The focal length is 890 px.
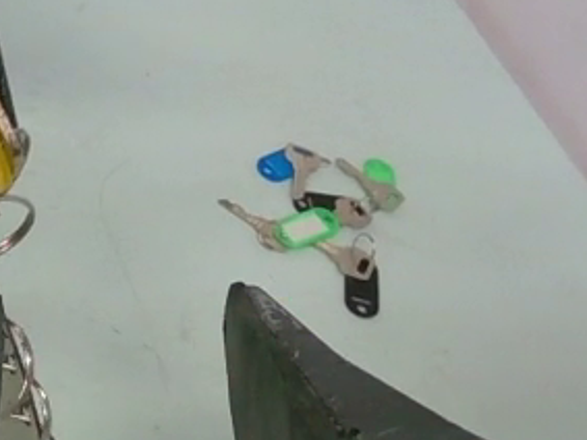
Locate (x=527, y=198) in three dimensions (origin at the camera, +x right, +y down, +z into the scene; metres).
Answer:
(0.165, -0.016, 0.694)

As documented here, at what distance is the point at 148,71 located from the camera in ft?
2.058

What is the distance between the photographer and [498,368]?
56.8 cm

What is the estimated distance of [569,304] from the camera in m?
0.632

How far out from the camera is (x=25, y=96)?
22.16 inches

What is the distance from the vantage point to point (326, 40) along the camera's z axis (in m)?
0.739

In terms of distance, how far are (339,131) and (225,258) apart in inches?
6.61

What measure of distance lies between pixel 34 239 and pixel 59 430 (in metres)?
0.118

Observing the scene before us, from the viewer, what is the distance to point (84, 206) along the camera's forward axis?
52.1 cm

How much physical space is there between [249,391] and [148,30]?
572 millimetres

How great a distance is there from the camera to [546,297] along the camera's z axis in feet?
2.060

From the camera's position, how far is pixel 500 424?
53.9 centimetres

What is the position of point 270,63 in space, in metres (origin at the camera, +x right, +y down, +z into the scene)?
(-0.020, -0.120, 0.691)

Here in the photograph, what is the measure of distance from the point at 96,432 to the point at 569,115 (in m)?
0.494

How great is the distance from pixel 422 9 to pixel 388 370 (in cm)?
41.0

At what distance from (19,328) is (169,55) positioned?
0.895 ft

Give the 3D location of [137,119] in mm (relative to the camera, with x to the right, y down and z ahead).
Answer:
(-105, -68, 590)

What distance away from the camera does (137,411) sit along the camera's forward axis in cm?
44.6
